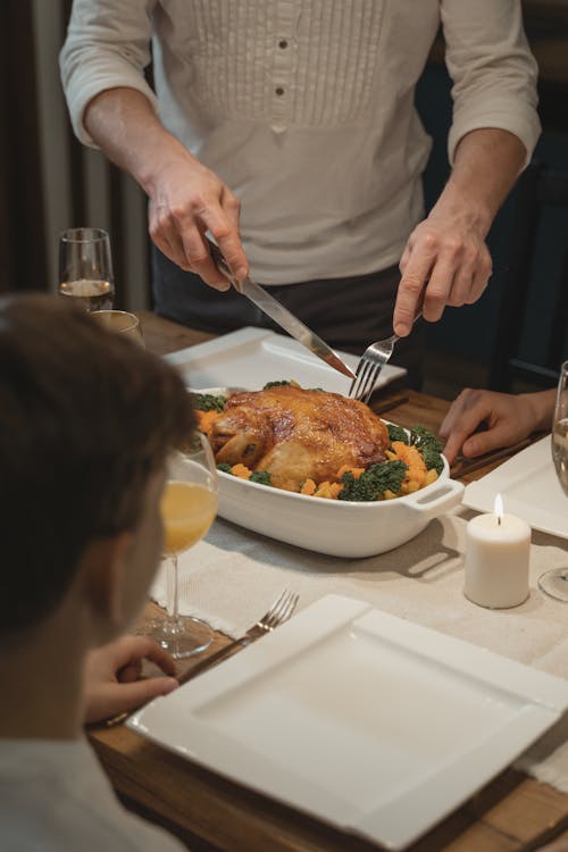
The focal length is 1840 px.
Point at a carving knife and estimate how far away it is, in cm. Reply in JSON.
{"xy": [280, 314], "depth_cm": 201.3}
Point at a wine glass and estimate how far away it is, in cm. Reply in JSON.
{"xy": [182, 535], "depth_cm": 165.6}
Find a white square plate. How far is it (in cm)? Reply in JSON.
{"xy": [261, 364], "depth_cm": 229.8}
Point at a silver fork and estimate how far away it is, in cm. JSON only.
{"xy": [244, 640], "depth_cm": 168.3}
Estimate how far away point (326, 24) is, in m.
2.34
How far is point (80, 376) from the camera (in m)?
1.24
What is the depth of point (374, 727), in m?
1.55
